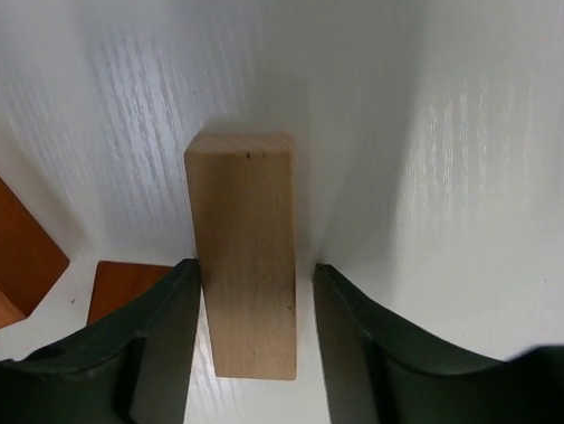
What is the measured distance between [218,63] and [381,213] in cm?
6.6

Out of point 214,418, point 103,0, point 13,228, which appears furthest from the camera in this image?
point 214,418

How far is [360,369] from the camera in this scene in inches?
3.19

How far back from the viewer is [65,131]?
0.129m

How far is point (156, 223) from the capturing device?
5.67 inches

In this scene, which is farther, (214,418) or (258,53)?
(214,418)

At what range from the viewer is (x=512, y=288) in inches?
5.88

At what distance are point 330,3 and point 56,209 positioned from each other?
0.351 feet

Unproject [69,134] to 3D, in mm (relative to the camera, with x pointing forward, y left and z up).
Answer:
(130, 64, 23)

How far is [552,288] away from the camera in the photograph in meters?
0.149

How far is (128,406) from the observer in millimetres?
69

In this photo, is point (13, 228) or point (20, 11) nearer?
point (20, 11)

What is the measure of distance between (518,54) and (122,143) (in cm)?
11.1

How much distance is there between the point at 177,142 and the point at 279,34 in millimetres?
43

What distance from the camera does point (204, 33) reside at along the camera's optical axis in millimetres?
114

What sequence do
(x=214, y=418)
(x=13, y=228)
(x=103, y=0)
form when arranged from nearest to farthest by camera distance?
1. (x=103, y=0)
2. (x=13, y=228)
3. (x=214, y=418)

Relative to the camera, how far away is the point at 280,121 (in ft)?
0.409

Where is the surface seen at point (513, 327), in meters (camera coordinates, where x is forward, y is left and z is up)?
(0.158, -0.081, -0.041)

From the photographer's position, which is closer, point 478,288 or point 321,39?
point 321,39

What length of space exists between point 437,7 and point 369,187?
0.168ft

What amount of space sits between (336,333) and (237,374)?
0.068m

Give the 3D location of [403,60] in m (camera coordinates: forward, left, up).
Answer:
(0.115, -0.032, 0.039)

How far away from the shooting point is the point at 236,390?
18.4 centimetres
